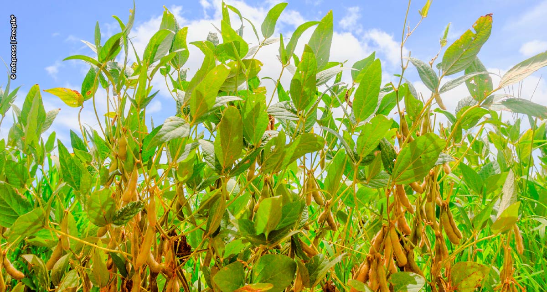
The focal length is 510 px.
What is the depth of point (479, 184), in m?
0.72
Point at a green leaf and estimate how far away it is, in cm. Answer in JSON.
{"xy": [304, 80], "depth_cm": 57.6}
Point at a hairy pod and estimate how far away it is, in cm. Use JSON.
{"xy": [145, 247], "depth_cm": 53.5}
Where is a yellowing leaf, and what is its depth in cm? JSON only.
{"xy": [68, 96], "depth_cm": 65.5}
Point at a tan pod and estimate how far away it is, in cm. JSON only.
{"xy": [397, 248], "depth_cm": 58.0}
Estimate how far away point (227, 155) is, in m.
0.53
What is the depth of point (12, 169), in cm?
66.5
